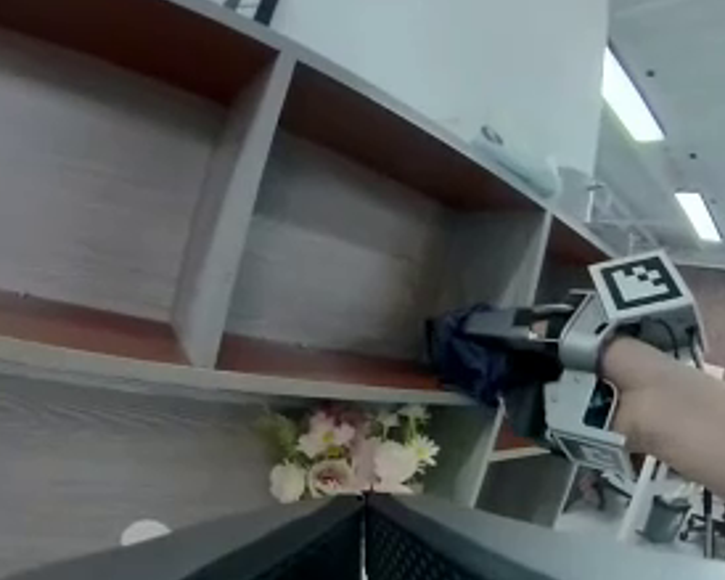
Query: Can you estimate how far the cloth near (469, 356) is from the point at (324, 25)? (in cm) Digits only.
Result: 36.6
Query: Which one is less deep in the scene, the cloth near (469, 356) or the point at (318, 385)?
Result: point at (318, 385)
Query: Looking at this photo, what's the depth of the point at (355, 165)? (in cm) Digits only.
Result: 42.0
Query: Has the point at (324, 332) got more than 30 cm of space between it and the camera? Return a boolean.
Result: True
Query: What's the camera's distance to the point at (250, 86)? (in cm) Digits only.
Result: 27.2
